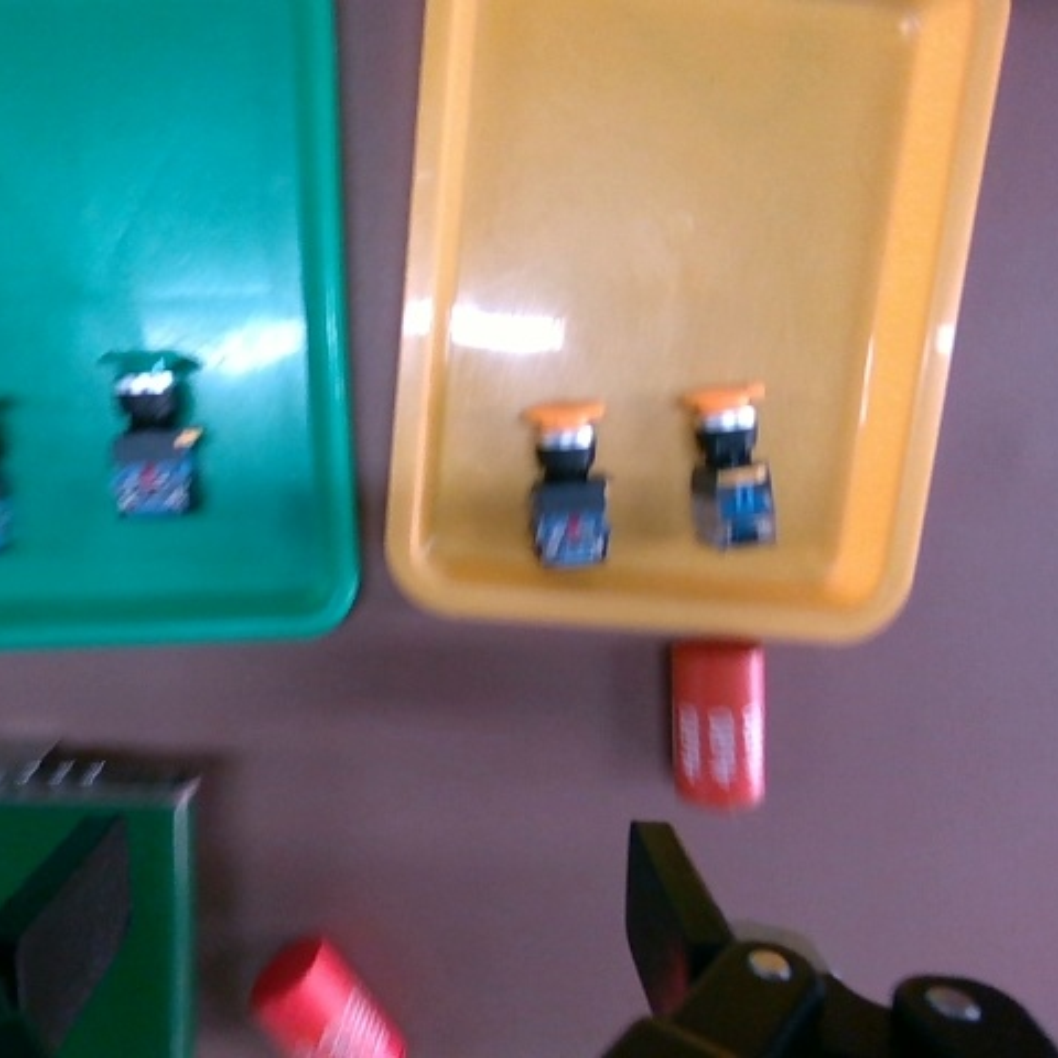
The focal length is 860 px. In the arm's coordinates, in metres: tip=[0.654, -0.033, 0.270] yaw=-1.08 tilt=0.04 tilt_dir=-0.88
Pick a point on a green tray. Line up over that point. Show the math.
Green tray: pixel (27, 188)
Where the gripper would land: (394, 590)
Error right in the picture ≈ -0.171 m
Error up in the picture ≈ 0.200 m
Picture right, in the arm's axes = (cos(yaw), sin(yaw)) = (cos(-1.08), sin(-1.08)) = (0.471, -0.882)
Picture up, in the arm's axes = (-sin(yaw), cos(yaw)) = (0.882, 0.471)
Move = error right · picture right + error up · picture up = -0.171 · (0.471, -0.882) + 0.200 · (0.882, 0.471) = (0.096, 0.245) m
New position = tip + move = (0.654, -0.033) + (0.096, 0.245) = (0.750, 0.212) m
Length of the move = √(0.096² + 0.245²) = 0.263 m
Lined up already (within 0.02 m)? 0.263 ≥ 0.02, so no
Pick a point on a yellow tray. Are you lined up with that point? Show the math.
Yellow tray: pixel (673, 197)
Where the gripper would land: (394, 590)
Error right in the picture ≈ 0.141 m
Error up in the picture ≈ 0.194 m
Picture right, in the arm's axes = (cos(yaw), sin(yaw)) = (cos(-1.08), sin(-1.08)) = (0.471, -0.882)
Picture up, in the arm's axes = (-sin(yaw), cos(yaw)) = (0.882, 0.471)
Move = error right · picture right + error up · picture up = 0.141 · (0.471, -0.882) + 0.194 · (0.882, 0.471) = (0.238, -0.033) m
New position = tip + move = (0.654, -0.033) + (0.238, -0.033) = (0.892, -0.066) m
Length of the move = √(0.238² + (-0.033)²) = 0.240 m
Lined up (within 0.02 m)? 0.240 ≥ 0.02, so no
